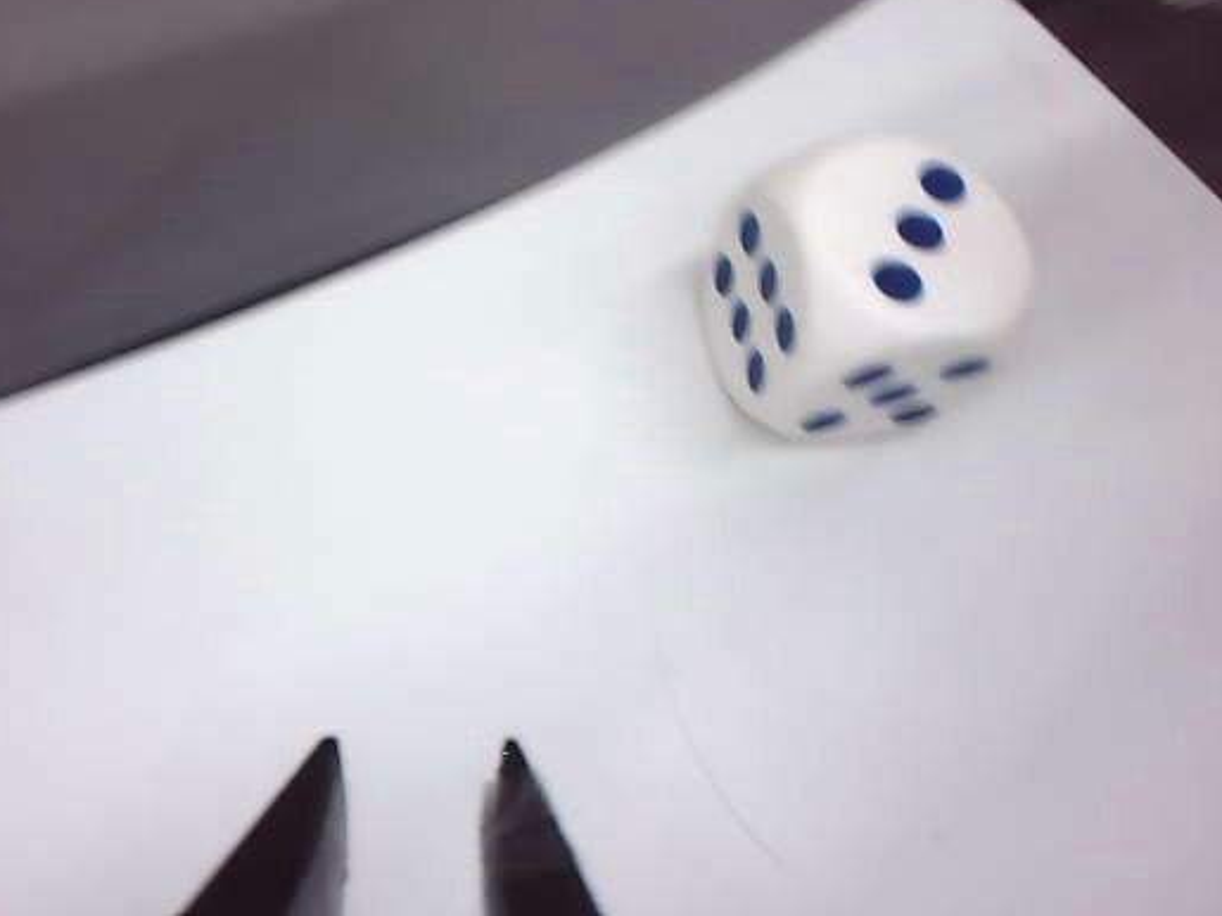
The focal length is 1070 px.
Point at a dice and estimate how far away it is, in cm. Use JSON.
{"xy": [864, 288], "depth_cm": 32.9}
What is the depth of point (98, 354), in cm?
100.5
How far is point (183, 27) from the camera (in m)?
0.73
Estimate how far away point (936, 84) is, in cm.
51.3
